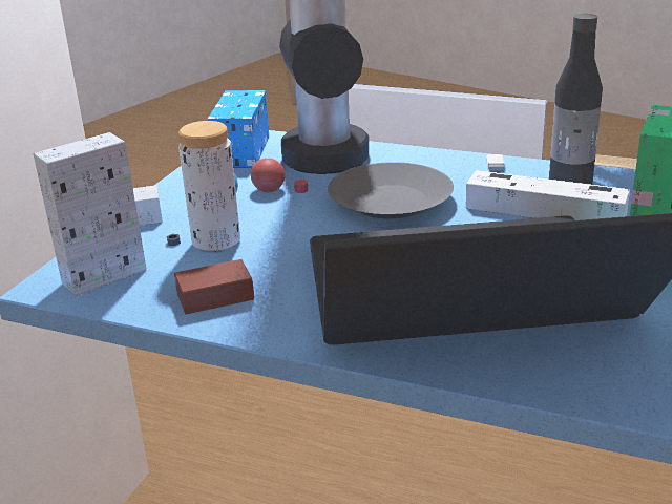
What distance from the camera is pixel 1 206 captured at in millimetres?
1459

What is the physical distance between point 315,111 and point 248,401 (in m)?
1.150

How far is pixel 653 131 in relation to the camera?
0.894m

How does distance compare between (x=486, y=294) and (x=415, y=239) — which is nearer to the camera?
(x=415, y=239)

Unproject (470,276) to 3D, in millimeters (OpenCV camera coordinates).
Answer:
(121, 22, 790)

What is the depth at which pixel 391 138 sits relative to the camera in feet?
9.476

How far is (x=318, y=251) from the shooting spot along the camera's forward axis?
105.7 centimetres

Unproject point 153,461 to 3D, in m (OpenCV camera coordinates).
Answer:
(-0.427, 0.491, 2.061)

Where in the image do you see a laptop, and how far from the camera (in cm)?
(488, 276), 79.4 cm

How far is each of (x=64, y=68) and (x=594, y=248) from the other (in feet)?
3.634

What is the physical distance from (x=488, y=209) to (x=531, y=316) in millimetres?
290

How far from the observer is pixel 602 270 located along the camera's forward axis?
80.7 centimetres

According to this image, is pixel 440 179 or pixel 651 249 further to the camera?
pixel 440 179

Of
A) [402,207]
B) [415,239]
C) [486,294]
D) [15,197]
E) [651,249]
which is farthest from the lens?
[15,197]

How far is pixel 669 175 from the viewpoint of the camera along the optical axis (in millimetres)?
898

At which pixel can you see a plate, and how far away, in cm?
(391, 189), 122.4 cm

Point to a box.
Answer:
(91, 212)

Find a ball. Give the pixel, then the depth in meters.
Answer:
[268,174], 1.212 meters

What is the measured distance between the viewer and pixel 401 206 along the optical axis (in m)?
1.175

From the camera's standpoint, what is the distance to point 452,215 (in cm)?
115.3

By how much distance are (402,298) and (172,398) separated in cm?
156.5
